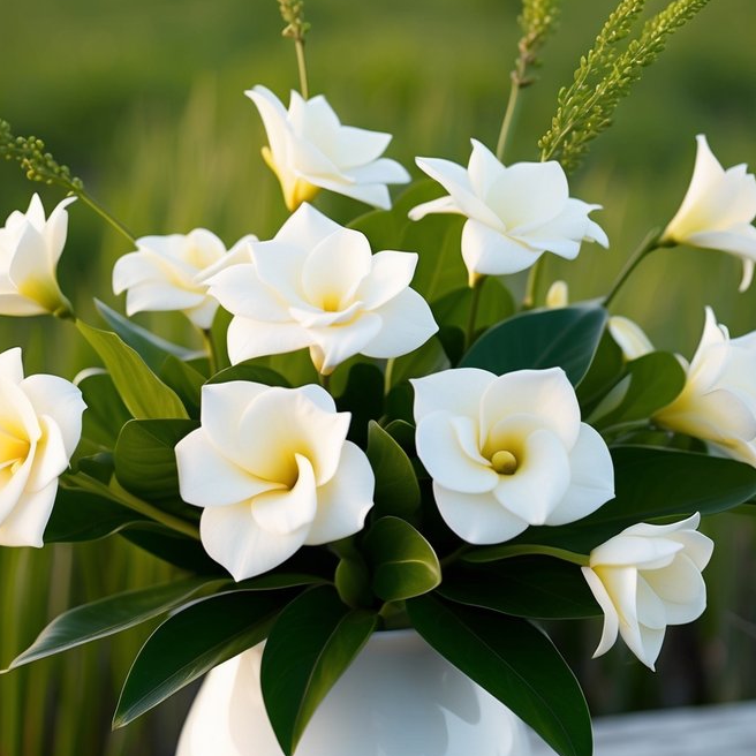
At full length, the white gardenia flower at pixel (320, 297) measures close to 8.7 cm.
distance from the dark green leaf at pixel (660, 492) to the white gardenia flower at pixel (320, 297) is roughly 17.7 cm
The white gardenia flower at pixel (320, 297) has a depth from the camera of 81.1 cm.
